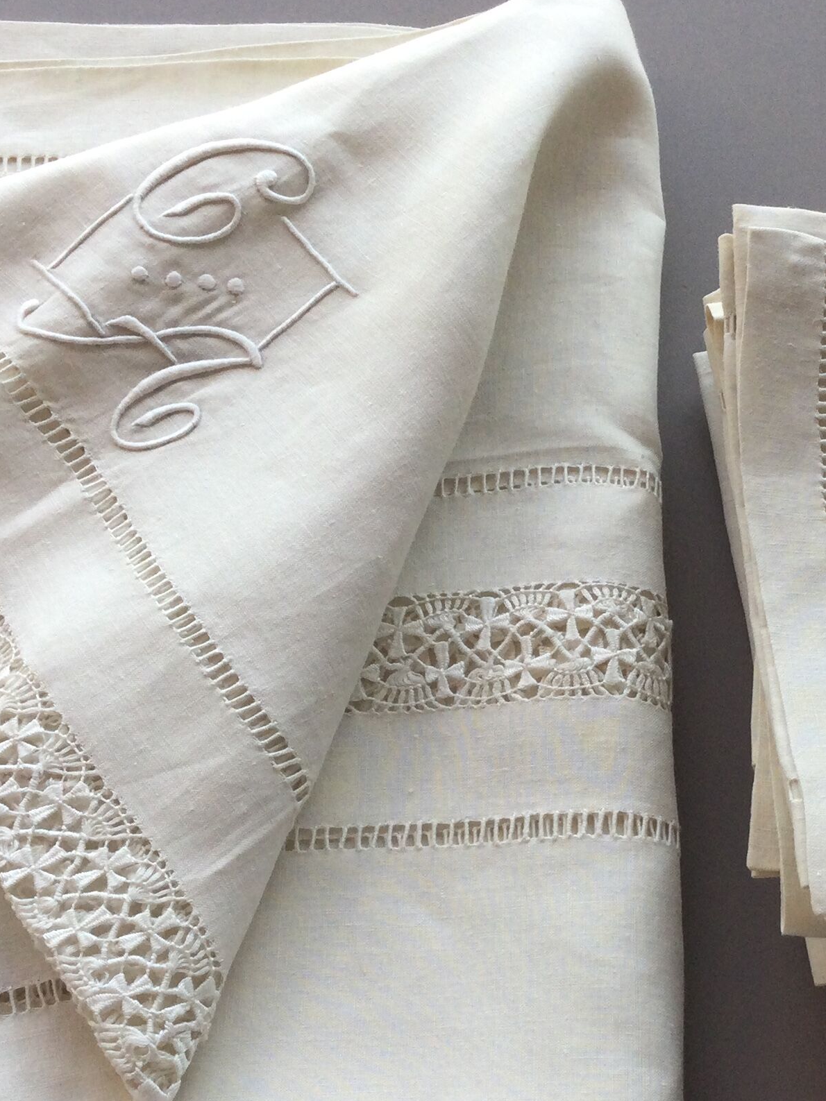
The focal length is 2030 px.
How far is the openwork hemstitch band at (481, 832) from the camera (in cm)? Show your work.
Opposite edges: (291, 835), (677, 827)
True size ≈ 11.5 cm
Apparent size = √((677 − 291)² + (835 − 827)²) = 386 px
Depth = focal length × true size / apparent size = 2030 × 11.5 / 386 = 60.5 cm
